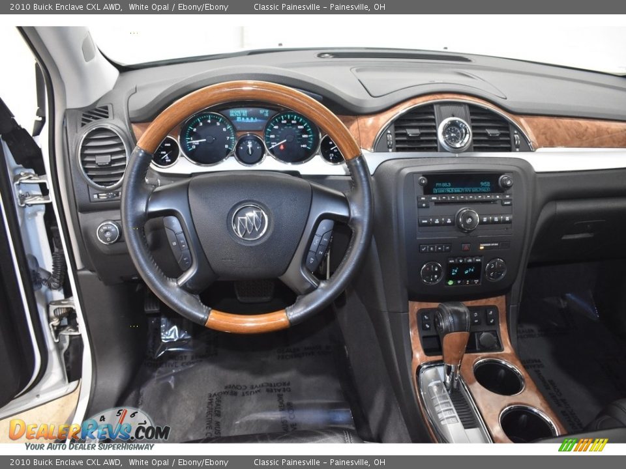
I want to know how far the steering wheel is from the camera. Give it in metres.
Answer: Along the camera's viewing axis, the steering wheel is 0.911 m out.
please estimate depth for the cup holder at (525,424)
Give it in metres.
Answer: The depth of the cup holder at (525,424) is 1.006 m.
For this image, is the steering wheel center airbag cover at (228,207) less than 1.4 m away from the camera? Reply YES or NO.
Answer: YES
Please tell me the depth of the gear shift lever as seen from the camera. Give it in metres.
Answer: Measured from the camera, the gear shift lever is 0.983 m away.
